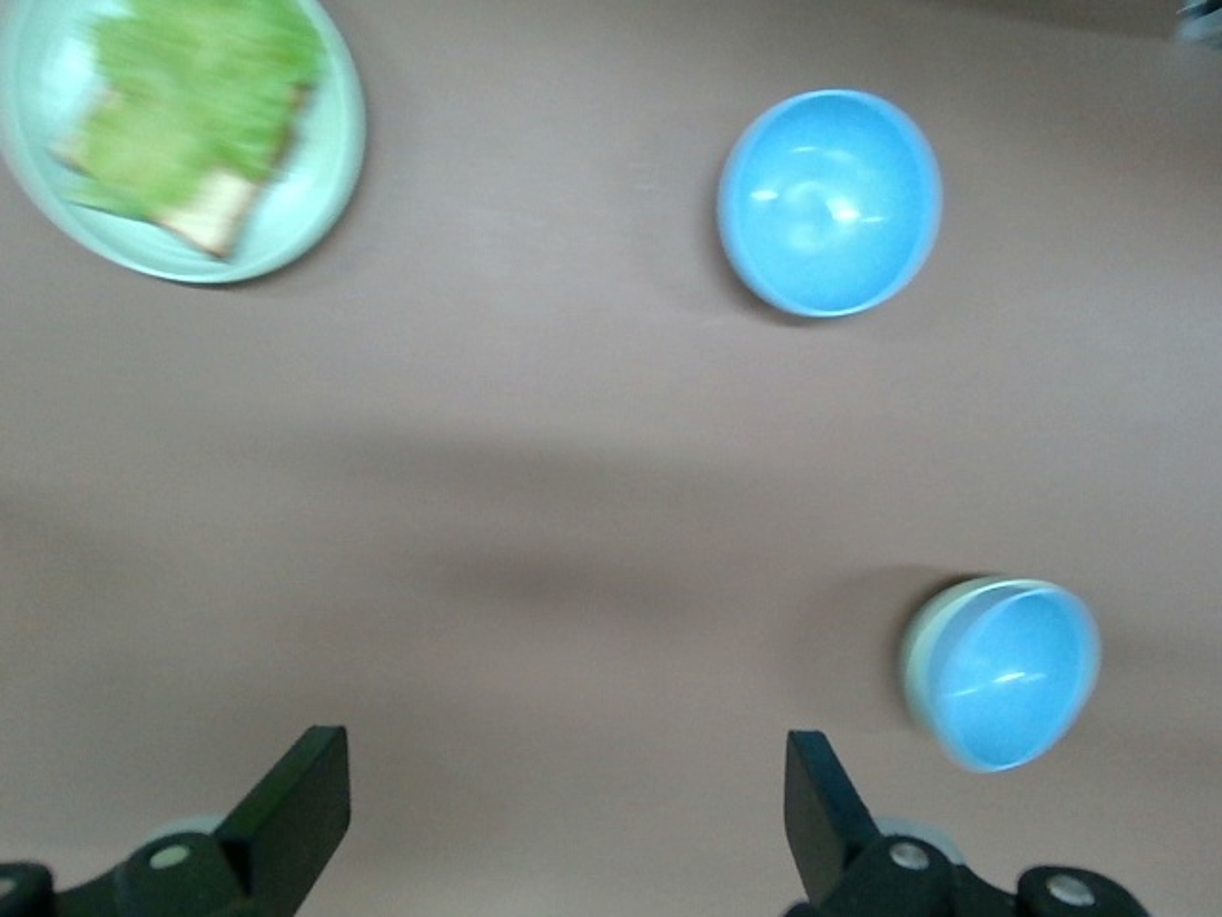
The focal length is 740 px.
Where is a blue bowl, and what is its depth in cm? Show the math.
Pixel: (1011, 673)
Endpoints: (932, 732), (1071, 593)
Size in pixels = √((1071 − 932)² + (732 − 593)²) = 197 px
Real size ≈ 13.8 cm
Distance from the camera = focal length × real size / size in pixels = 740 × 13.8 / 197 = 51.8 cm
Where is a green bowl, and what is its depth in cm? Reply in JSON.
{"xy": [917, 660], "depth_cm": 53.0}
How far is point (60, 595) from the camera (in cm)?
50.3
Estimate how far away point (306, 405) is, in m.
0.495
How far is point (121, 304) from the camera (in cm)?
47.4
